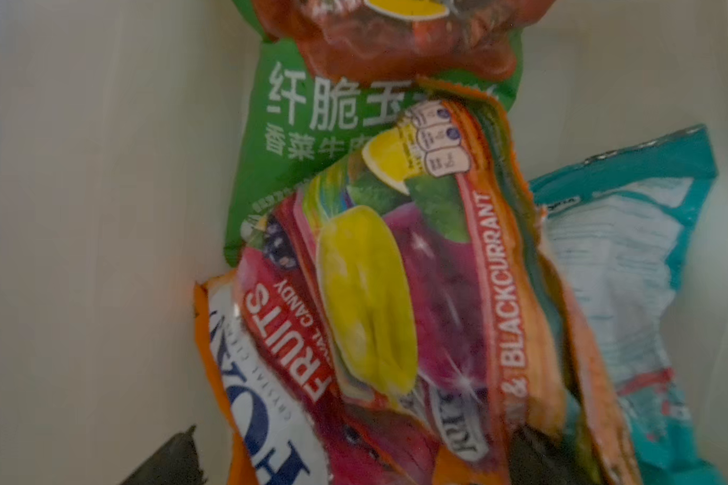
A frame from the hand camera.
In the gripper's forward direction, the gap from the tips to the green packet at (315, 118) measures 63 mm.
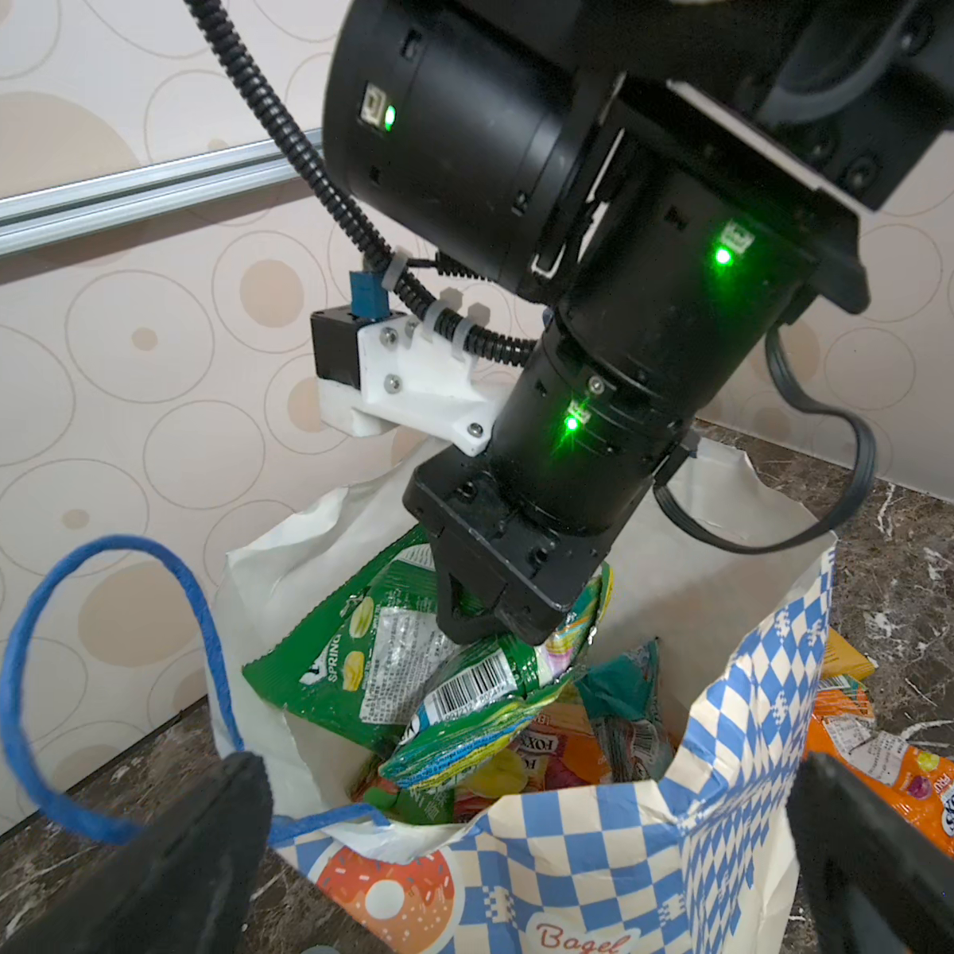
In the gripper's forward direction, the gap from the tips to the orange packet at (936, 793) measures 160 mm.
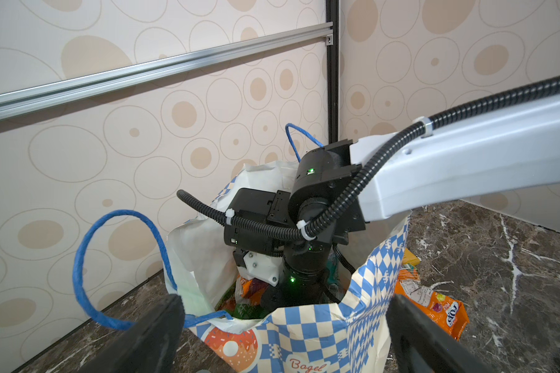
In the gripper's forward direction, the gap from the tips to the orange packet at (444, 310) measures 161 mm.
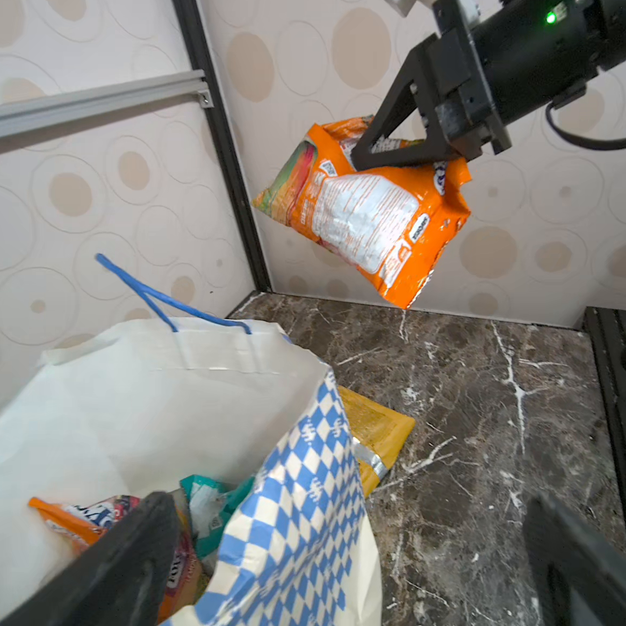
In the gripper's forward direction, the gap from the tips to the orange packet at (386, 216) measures 160 mm.
